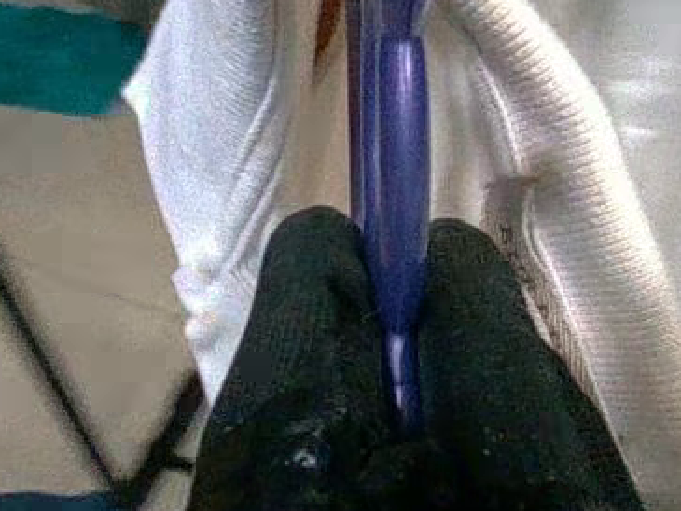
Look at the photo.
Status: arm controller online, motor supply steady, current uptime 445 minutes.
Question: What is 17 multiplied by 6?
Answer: 102

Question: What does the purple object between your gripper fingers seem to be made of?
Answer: Smooth, shiny plastic

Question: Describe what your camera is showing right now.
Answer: Two dark gripper fingers are around a shiny purple object, with white and cream ribbed fabric behind it.

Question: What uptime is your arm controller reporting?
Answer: The reported uptime is 445 minutes.

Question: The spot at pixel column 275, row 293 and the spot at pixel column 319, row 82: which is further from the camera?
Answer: the spot at pixel column 319, row 82

